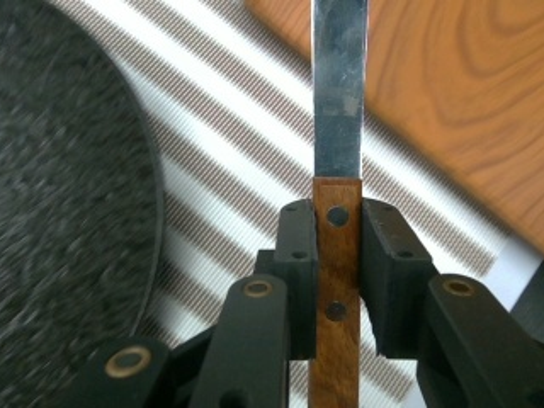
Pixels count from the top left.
Question: Distance to the surface at (34, 136) exceeds distance to the surface at (351, 75) by how much? Tell me briefly.
Answer: Estimated 74 mm.

Question: Quick one: the surface at (165, 339) or the surface at (335, 73), which is farther out from the camera? Answer in a sentence.
Answer: The surface at (165, 339) is the more distant one.

Question: What depth would a depth sensor at the camera report for the surface at (101, 232)? Tell me briefly.
Answer: Maybe 151 mm.

Question: What depth would a depth sensor at the camera report for the surface at (436, 169)? Answer in a sentence.
Answer: That's 168 mm.

Question: Camera-to-surface at (419, 131) range? Answer in a sentence.
Answer: It's 168 mm away.

Question: Not the pixel distance, the real one: how far is the surface at (419, 131) from the surface at (335, 73)? Answer in a sentence.
Answer: I get 99 mm.

